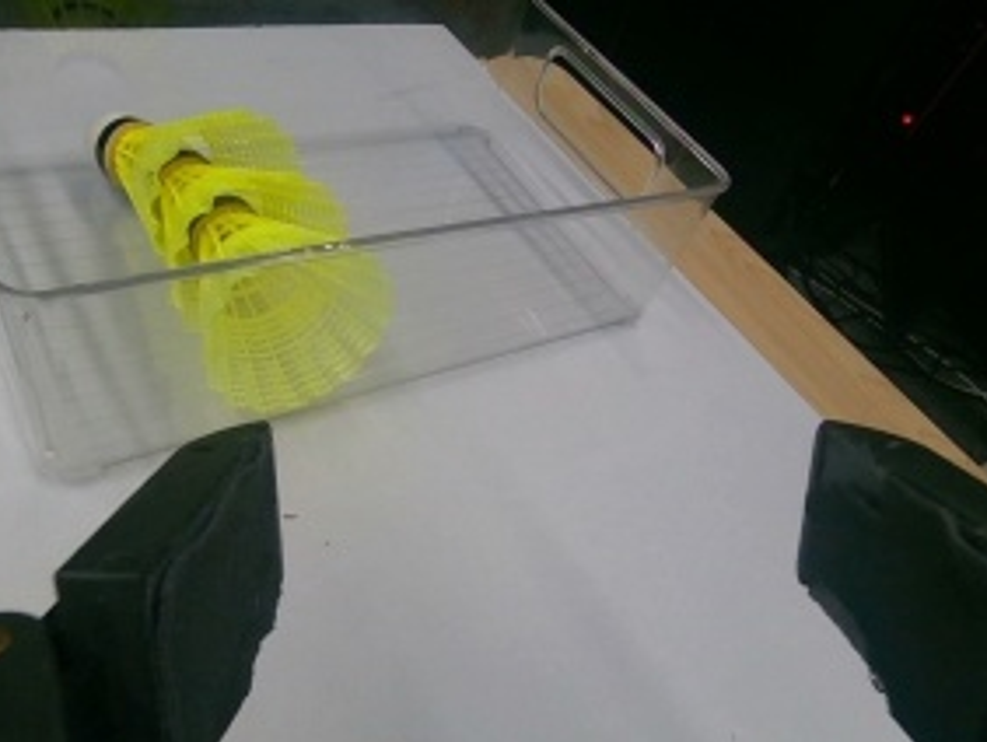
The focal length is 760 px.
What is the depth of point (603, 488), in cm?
28.6
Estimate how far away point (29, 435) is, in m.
0.232
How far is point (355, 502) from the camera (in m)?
0.252
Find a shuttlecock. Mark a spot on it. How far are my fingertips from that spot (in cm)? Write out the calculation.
Where the fingertips would meet: pixel (534, 464), depth ≈ 11.2 cm
Shuttlecock: pixel (292, 313), depth ≈ 21.9 cm
Ahead = object depth - fingertip depth = 21.9 - 11.2 = 10.7 cm
Right of the fingertips ≈ -6.1 cm
Down from the fingertips ≈ -3.7 cm
Distance = √(ahead² + right² + down²) = √(10.7² + (-6.1)² + (-3.7)²) = 12.9 cm
